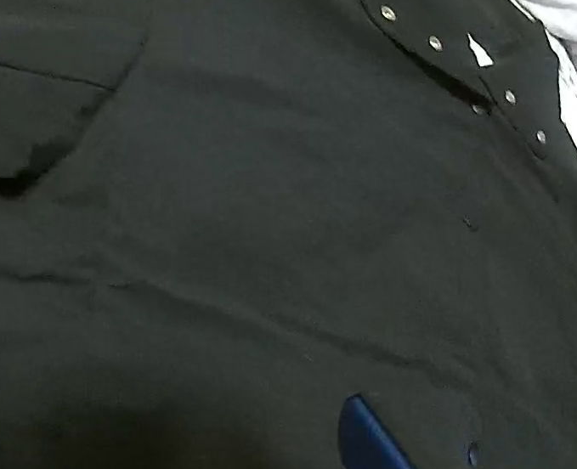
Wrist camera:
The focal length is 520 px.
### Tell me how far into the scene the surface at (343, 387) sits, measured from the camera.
243 mm

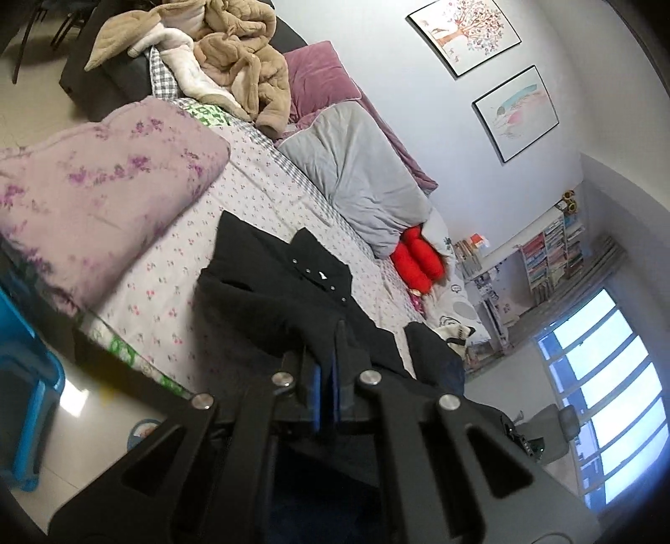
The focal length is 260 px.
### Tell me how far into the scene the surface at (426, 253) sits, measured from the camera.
1324 mm

